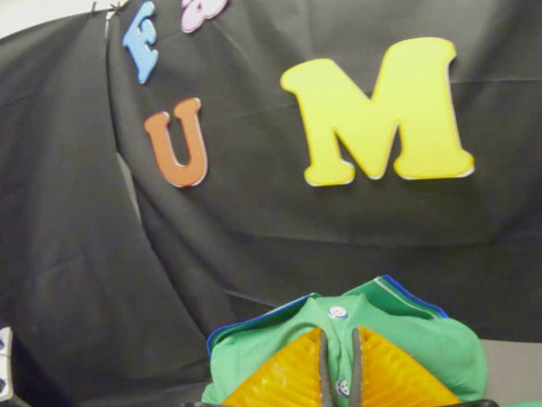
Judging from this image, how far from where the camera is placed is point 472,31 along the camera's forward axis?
0.354 meters

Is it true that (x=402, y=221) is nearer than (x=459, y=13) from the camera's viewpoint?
No

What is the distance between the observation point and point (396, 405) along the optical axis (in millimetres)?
66

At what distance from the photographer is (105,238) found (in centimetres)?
107.7

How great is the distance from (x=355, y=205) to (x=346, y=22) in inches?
18.49

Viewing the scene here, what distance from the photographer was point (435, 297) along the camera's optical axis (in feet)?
2.040

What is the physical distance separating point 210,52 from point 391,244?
76.8cm

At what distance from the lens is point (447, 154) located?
0.485 m

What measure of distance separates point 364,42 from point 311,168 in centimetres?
34.6

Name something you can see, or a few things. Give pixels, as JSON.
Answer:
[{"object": "black cloth wall", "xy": [22, 198]}]

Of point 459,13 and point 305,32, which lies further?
point 305,32

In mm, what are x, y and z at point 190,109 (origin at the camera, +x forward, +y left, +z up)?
(872, 267, 329)

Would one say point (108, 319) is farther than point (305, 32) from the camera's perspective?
Yes

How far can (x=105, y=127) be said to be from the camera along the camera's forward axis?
1.051m

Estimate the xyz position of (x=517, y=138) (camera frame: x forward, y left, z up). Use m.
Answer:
(0.388, -0.431, 0.144)

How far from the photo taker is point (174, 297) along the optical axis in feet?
3.918

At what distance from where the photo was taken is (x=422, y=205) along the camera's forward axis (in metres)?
0.560

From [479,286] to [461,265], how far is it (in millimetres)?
83
